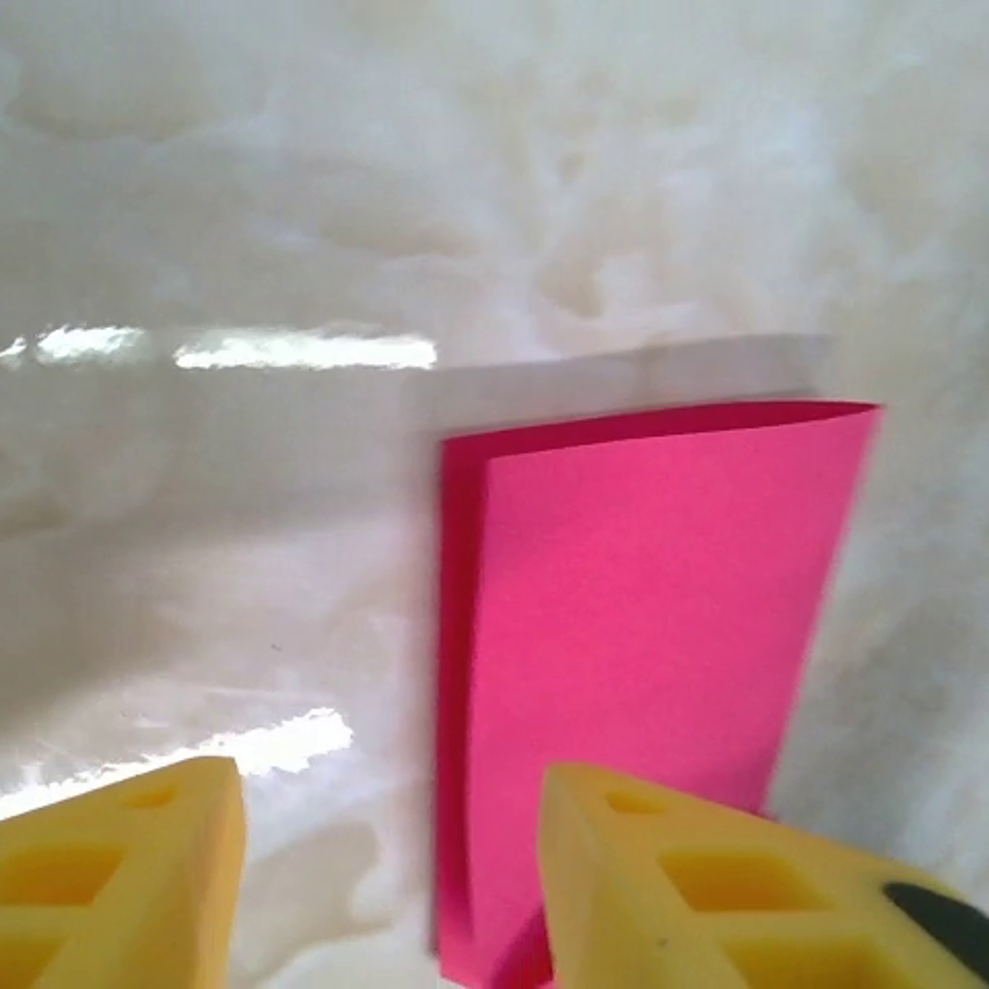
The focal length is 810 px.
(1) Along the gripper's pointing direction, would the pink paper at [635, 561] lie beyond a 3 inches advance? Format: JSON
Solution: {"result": false}
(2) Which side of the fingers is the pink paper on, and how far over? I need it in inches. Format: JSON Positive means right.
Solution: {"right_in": 1.7}
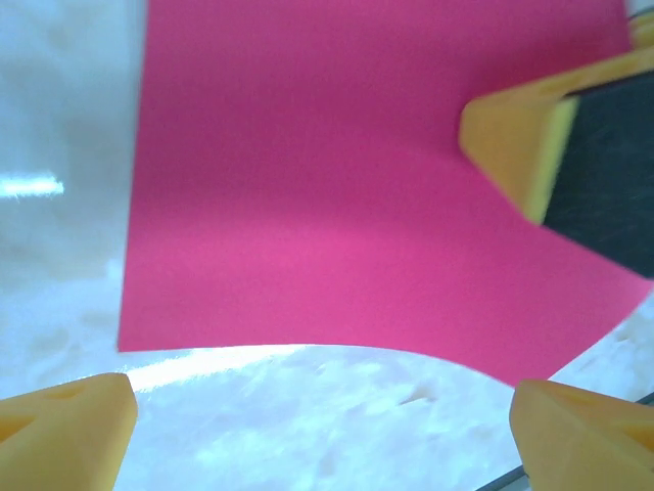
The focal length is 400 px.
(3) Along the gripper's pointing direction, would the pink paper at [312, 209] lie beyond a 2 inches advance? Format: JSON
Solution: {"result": true}
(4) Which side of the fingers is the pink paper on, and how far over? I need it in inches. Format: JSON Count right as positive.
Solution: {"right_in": -0.2}
